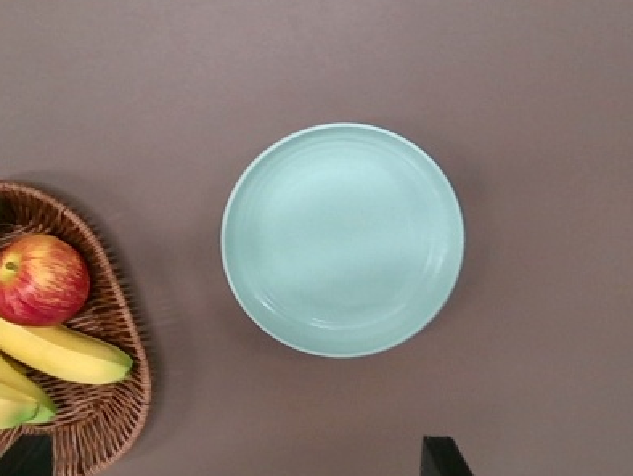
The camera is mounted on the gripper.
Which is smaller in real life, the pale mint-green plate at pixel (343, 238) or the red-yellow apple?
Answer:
red-yellow apple
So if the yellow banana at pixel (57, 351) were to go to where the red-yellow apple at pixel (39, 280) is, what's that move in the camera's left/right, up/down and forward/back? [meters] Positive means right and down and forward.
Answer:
-0.001, -0.062, -0.036
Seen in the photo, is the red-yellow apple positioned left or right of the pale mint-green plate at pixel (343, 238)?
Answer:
left
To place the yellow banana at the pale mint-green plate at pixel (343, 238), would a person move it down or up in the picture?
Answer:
up
